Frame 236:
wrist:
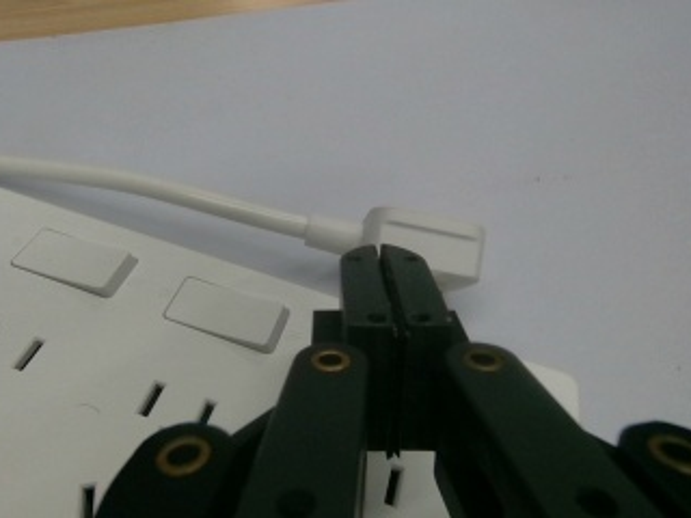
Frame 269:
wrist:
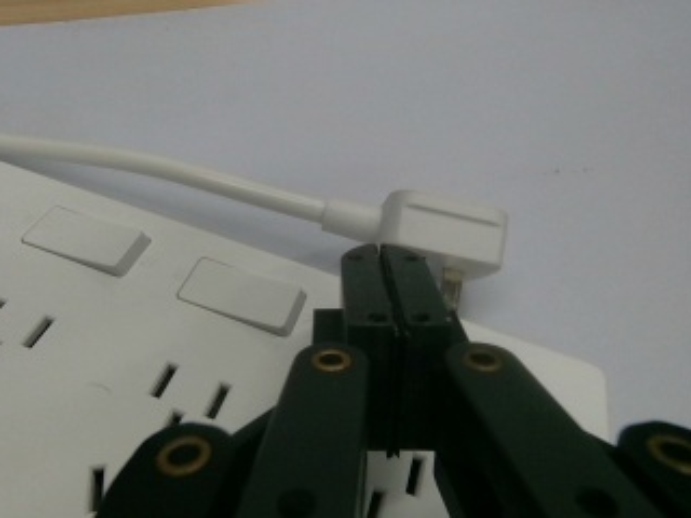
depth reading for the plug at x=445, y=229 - 130 millimeters.
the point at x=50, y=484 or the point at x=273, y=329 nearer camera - The point at x=50, y=484.
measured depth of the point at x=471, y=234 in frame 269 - 130 millimeters.
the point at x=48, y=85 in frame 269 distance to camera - 194 millimeters.
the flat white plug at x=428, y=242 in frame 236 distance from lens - 134 millimeters.
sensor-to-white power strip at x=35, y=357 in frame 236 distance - 106 millimeters.
